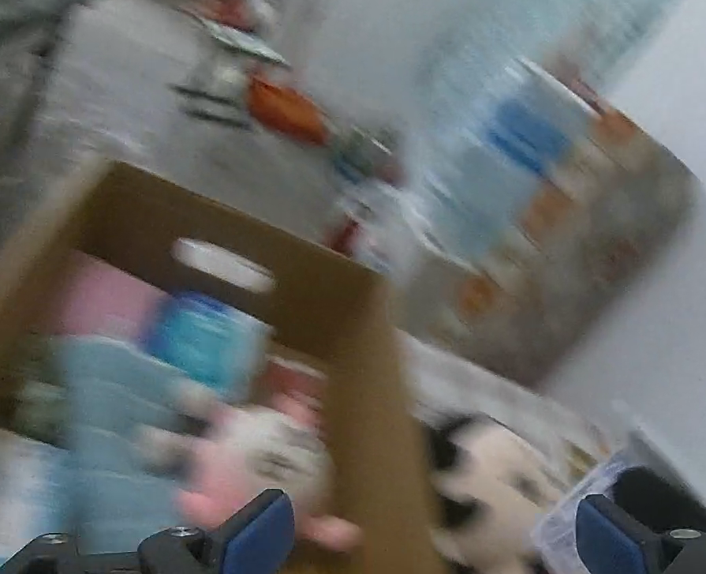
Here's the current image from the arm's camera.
please estimate depth for the spot at column 209, row 128 2021 millimeters.
Distance between the spot at column 465, row 278 and the spot at column 296, row 433 please 813 millimeters.
At which pixel can you see the open cardboard box, and how far away, in millimetres? column 356, row 350, 508 millimeters
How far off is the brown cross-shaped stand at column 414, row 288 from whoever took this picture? Not visible.
